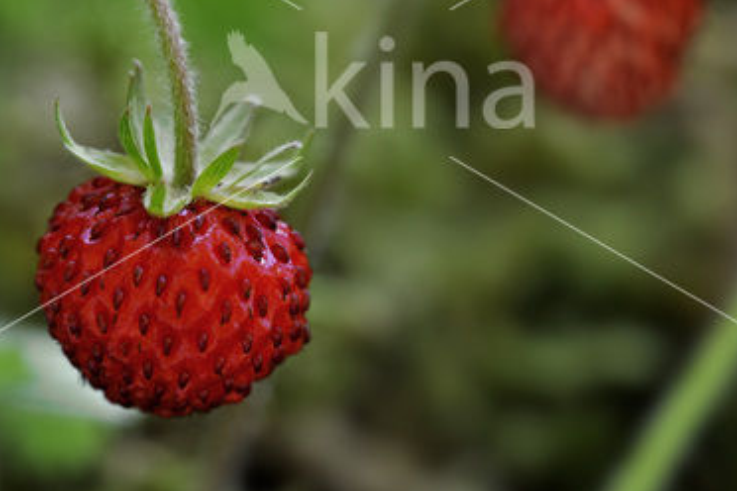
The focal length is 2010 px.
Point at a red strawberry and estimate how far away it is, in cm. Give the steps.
Position in the image: (175, 268)
Endpoints: (139, 70), (171, 414)
Span in the image = sqrt((171 - 139)**2 + (414 - 70)**2) = 345 px
True span ~ 1.5 cm
Depth = focal length * true span / span in the image = 2010 * 1.5 / 345 = 8.7 cm
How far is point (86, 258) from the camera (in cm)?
8.8
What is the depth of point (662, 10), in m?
0.12
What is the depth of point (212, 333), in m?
0.09
